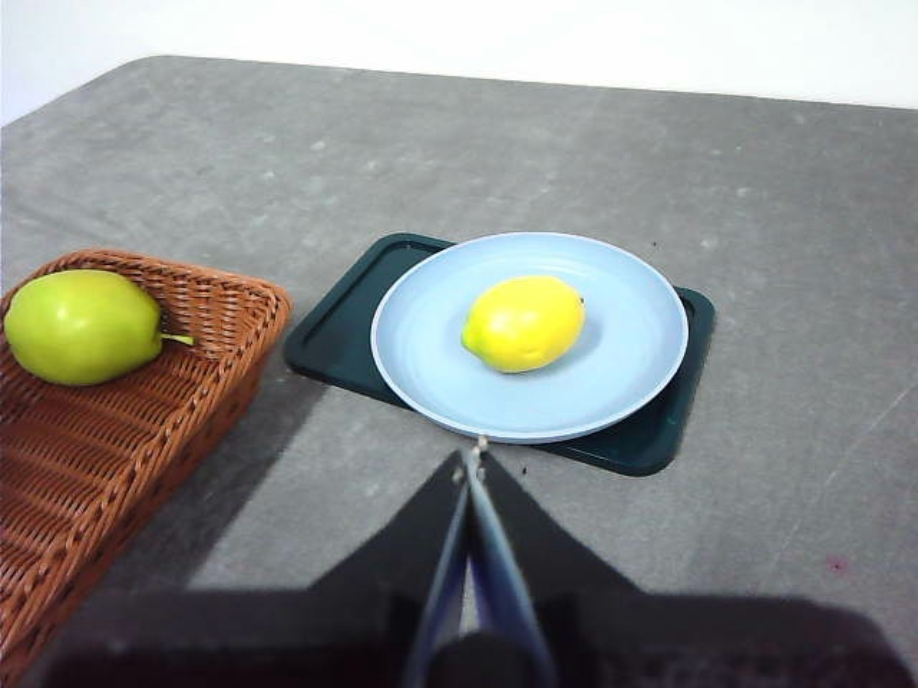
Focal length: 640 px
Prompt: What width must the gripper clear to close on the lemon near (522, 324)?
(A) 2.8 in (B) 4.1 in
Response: A

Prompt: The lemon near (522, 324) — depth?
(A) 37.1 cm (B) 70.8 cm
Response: A

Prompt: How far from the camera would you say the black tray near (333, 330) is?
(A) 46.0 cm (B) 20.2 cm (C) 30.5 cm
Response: A

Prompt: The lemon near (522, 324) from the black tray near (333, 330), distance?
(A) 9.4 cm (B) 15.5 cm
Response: B

